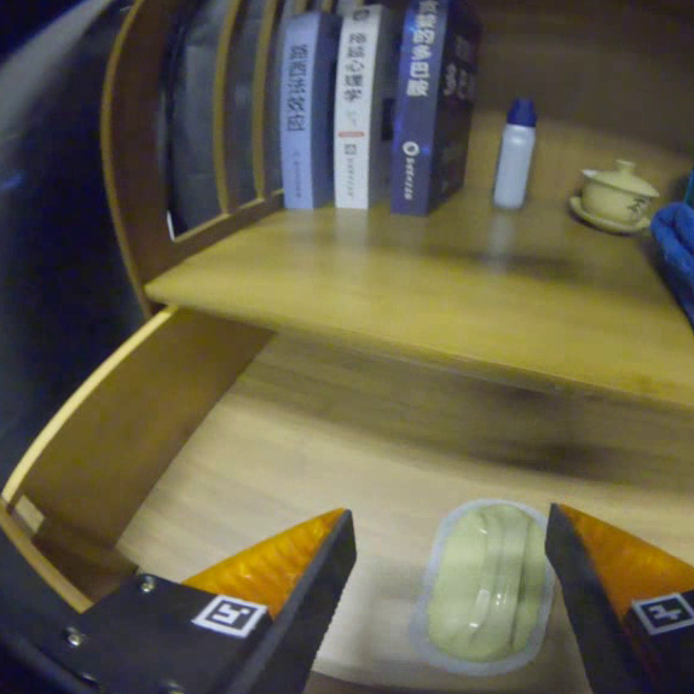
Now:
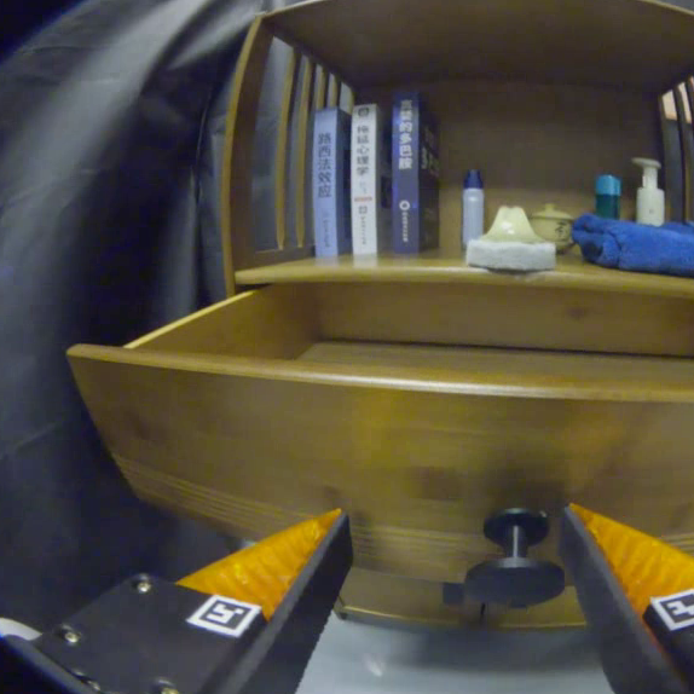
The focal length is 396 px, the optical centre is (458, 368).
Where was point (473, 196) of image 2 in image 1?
[518, 137]
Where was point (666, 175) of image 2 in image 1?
out of view
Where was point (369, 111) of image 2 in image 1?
[370, 15]
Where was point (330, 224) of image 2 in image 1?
[303, 167]
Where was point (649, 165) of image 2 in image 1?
out of view
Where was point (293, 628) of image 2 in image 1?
on the gripper
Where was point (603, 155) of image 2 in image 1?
out of view
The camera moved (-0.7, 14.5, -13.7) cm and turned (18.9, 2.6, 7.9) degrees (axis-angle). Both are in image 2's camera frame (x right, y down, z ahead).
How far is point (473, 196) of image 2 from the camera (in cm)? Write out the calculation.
Match in image 1: (518, 137)
Lens distortion: too large to triangulate
Depth: about 51.7 cm
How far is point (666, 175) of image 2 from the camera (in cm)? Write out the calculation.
Match in image 1: out of view, so can't triangulate
Depth: about 51.3 cm
